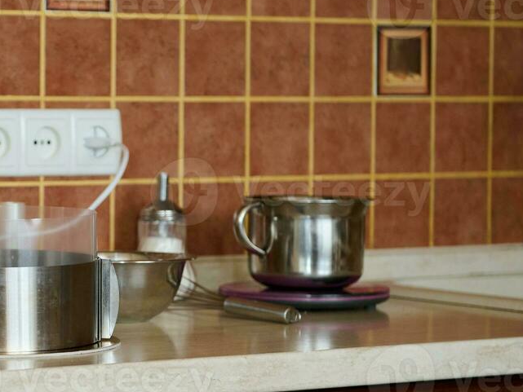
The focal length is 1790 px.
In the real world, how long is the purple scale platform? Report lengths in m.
0.19
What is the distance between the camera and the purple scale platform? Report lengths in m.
1.96
